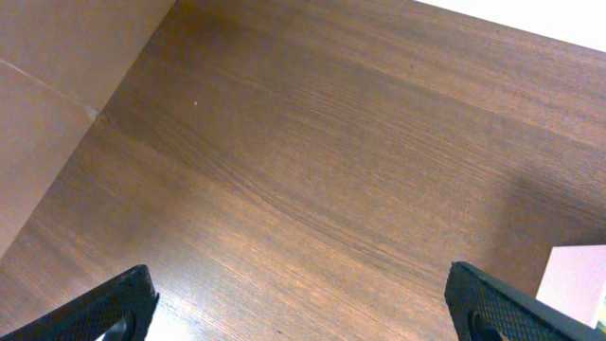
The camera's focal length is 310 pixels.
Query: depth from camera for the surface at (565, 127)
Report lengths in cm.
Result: 42.5
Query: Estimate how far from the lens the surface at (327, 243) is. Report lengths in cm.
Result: 43.7
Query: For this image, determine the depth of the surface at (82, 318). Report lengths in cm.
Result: 6.5
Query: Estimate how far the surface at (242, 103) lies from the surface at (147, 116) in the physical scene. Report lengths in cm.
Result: 18.2
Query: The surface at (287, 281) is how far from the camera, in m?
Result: 0.432
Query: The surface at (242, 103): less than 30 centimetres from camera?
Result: nope
